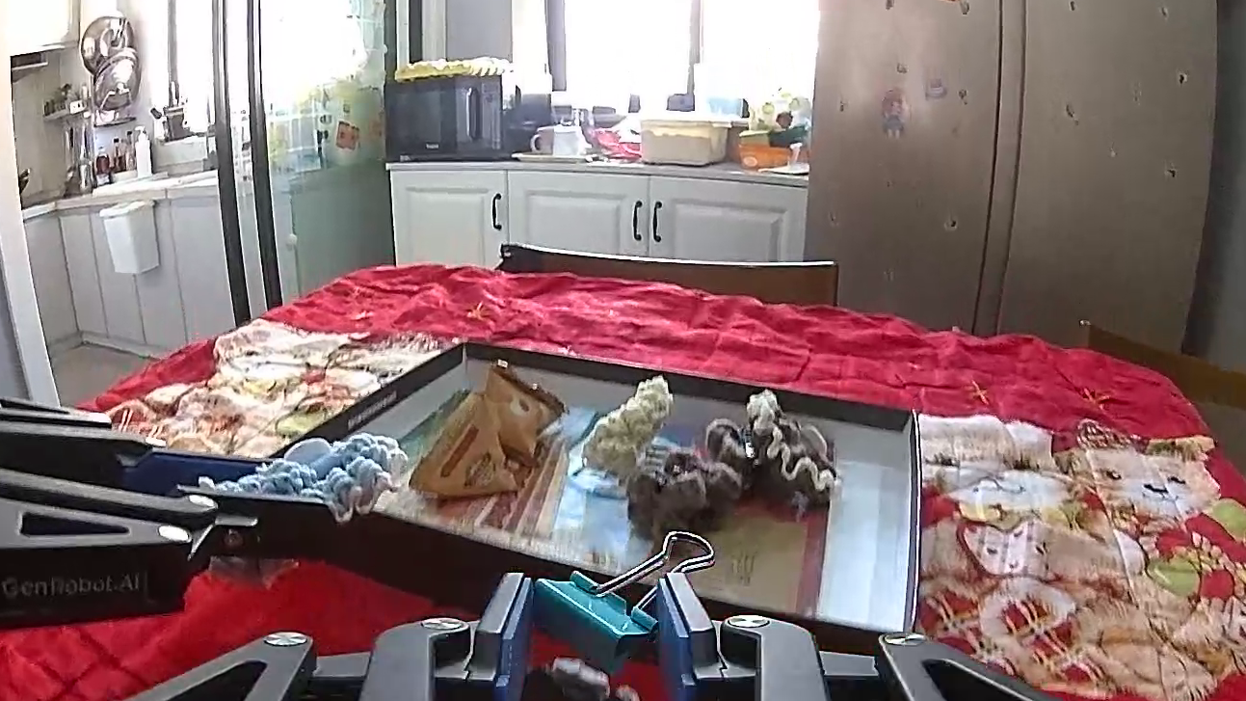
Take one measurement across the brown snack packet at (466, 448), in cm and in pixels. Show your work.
Actual span ≈ 4.6 cm
Edges: (418, 463), (498, 439)
Apparent span = √((498 − 418)² + (463 − 439)²) = 84 px
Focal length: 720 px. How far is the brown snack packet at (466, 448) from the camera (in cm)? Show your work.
Distance from the camera = focal length × actual span ÷ apparent span = 720 × 4.6 ÷ 84 = 39.4 cm
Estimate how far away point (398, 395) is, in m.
0.46
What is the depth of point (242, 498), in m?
0.18
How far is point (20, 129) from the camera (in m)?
2.79
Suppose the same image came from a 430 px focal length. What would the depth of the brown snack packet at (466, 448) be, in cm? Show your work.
Distance from the camera = focal length × actual span ÷ apparent span = 430 × 4.6 ÷ 84 = 23.5 cm
